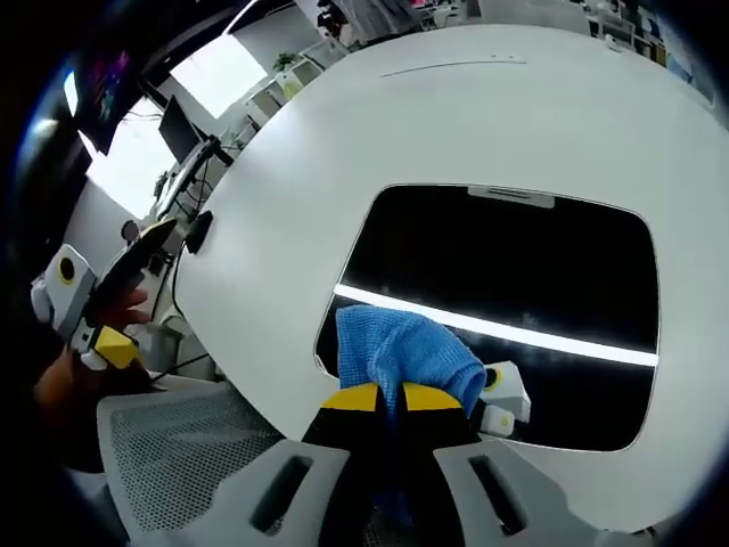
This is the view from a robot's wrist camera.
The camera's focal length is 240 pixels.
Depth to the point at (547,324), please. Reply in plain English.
Measured from the camera, the point at (547,324) is 108 millimeters away.
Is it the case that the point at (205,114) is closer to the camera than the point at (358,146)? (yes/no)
No
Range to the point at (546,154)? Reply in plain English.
As far as I can tell, the point at (546,154) is 150 millimeters from the camera.
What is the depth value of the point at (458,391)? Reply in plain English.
From the viewpoint of this photo, the point at (458,391) is 102 millimeters away.
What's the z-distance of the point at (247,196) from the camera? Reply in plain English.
The point at (247,196) is at a depth of 367 millimeters.
